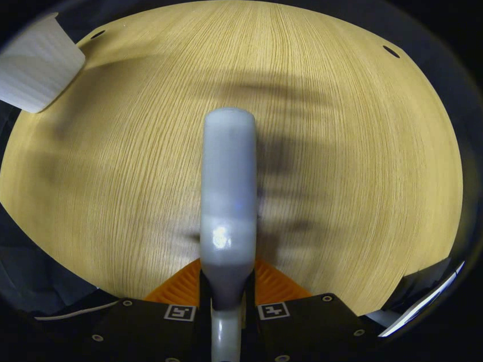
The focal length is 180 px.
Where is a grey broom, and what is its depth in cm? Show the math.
Pixel: (228, 184)
Opposite edges: (200, 241), (256, 242)
Apparent span = √((256 - 200)² + (242 - 241)²) = 56 px
True span ≈ 3.3 cm
Depth = focal length · true span / apparent span = 180 · 3.3 / 56 = 10.6 cm
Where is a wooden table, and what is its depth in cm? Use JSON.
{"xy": [345, 156], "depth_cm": 13.9}
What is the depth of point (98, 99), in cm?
18.6
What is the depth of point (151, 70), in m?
0.182
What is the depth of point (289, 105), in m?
0.154
